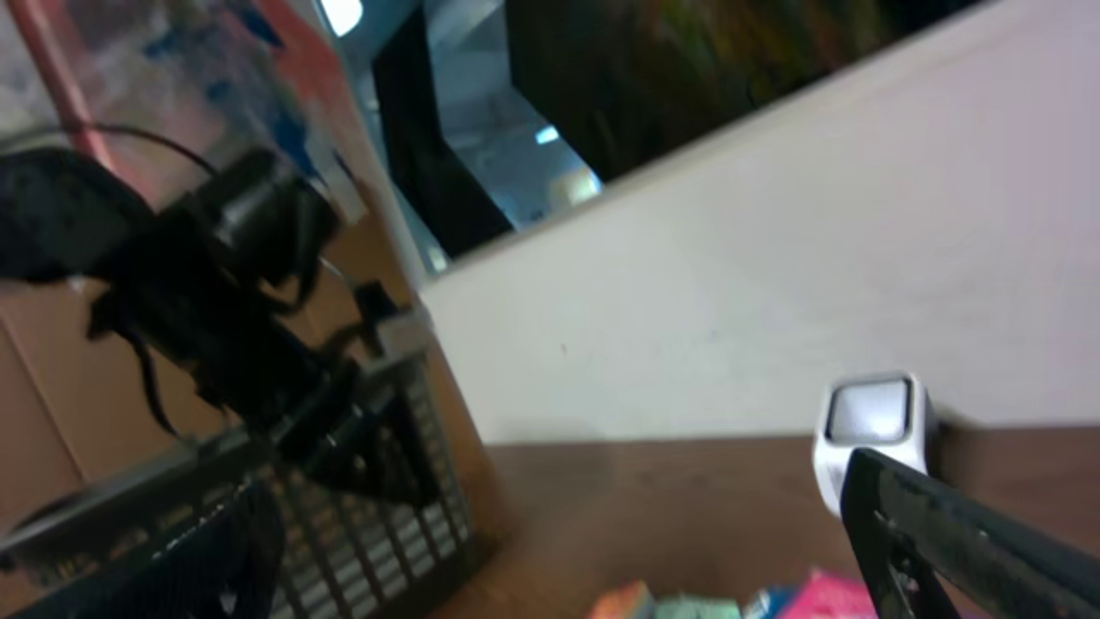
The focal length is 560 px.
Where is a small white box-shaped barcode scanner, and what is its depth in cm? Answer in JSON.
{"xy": [880, 418], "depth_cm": 49.6}
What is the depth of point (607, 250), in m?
0.794
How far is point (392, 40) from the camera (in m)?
1.300
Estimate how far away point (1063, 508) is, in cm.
41.5
